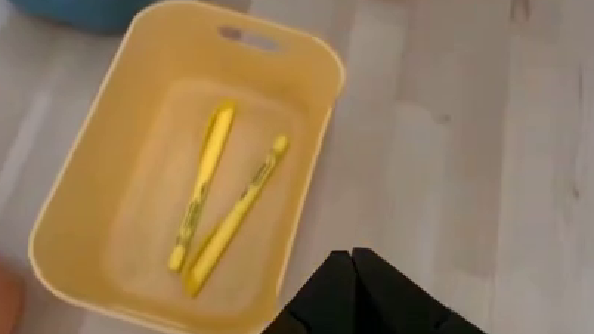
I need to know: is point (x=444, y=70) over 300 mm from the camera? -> yep
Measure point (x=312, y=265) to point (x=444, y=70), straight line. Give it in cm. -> approximately 21.2 cm
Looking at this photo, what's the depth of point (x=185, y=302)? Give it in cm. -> approximately 32.5 cm
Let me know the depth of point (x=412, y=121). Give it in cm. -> approximately 40.3 cm
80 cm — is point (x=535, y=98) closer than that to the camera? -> yep
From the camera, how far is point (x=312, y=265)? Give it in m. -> approximately 0.347 m
